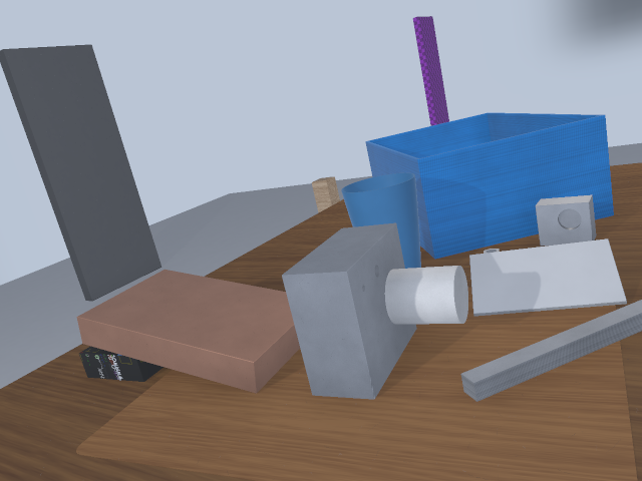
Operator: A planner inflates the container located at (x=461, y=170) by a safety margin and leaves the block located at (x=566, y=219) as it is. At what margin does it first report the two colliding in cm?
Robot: 2.1
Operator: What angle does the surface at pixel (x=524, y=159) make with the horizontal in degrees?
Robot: 90
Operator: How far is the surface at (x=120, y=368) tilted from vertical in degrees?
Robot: 0
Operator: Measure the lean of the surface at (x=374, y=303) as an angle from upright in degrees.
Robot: 0
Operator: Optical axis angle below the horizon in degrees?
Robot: 15
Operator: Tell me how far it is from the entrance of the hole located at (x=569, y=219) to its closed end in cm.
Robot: 0.6
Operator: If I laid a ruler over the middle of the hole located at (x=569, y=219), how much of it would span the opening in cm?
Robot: 2.7
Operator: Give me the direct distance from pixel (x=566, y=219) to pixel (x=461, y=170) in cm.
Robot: 14.2
